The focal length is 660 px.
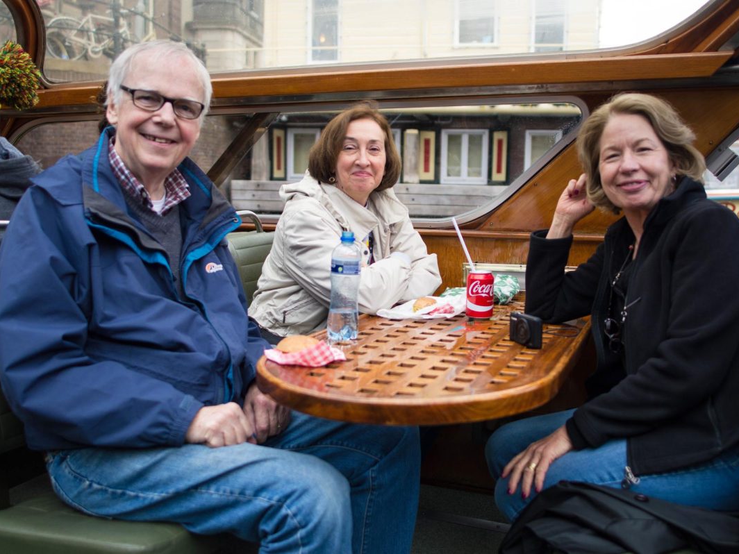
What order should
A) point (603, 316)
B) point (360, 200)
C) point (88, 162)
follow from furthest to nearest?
point (360, 200)
point (603, 316)
point (88, 162)

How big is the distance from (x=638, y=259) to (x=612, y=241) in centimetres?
25

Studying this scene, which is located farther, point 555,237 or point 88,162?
point 555,237

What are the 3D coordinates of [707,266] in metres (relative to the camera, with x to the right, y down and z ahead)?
(0.79, -0.03, 1.54)

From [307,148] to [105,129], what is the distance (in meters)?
1.92

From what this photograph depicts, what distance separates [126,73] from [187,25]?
2.20m

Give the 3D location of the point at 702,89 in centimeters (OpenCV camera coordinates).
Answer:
(135, -76, 266)

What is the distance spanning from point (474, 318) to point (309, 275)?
1.96ft

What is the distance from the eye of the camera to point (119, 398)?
4.83 ft

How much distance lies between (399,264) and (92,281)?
1192mm

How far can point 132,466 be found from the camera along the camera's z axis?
1.50 metres

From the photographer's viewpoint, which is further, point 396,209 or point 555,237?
point 396,209

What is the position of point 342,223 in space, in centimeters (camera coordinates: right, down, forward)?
(-10, -20, 253)

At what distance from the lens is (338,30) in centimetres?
326

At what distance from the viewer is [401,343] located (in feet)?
6.13

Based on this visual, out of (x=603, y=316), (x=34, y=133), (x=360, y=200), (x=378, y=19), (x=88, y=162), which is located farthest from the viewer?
(x=34, y=133)

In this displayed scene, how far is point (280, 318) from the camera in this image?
8.13ft

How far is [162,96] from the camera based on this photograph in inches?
70.7

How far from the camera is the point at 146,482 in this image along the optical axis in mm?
1499

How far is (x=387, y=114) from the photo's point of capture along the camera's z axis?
332 cm

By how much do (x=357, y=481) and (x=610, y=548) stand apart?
2.41 ft

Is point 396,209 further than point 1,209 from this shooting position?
Yes

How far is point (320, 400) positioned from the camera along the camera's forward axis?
1.34 m
